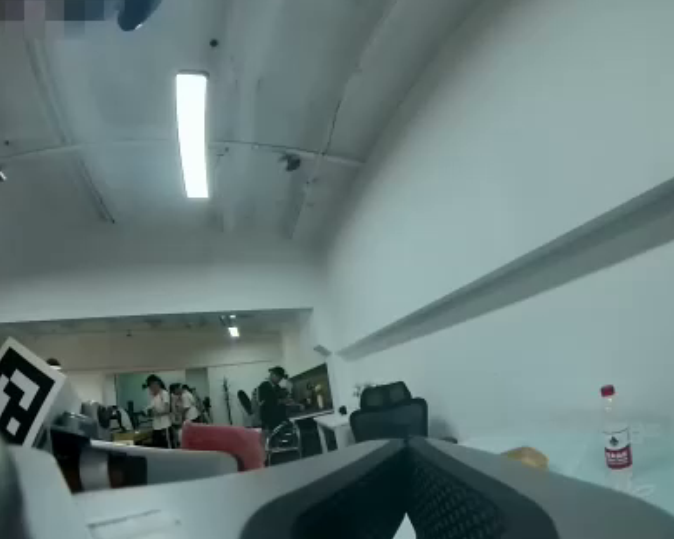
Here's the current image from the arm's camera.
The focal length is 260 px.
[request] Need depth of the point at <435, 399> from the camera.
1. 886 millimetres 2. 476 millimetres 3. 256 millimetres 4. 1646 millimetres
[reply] 4.
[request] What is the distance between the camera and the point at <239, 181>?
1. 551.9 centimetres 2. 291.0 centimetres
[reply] 2.
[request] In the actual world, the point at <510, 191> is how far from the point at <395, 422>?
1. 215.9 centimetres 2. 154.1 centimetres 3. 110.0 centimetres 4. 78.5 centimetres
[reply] 2.
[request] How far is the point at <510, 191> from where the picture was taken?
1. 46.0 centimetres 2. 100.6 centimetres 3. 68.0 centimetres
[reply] 2.
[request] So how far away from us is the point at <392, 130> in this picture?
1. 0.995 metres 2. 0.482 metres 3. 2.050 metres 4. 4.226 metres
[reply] 3.
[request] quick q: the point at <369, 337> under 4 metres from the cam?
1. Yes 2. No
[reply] 1.
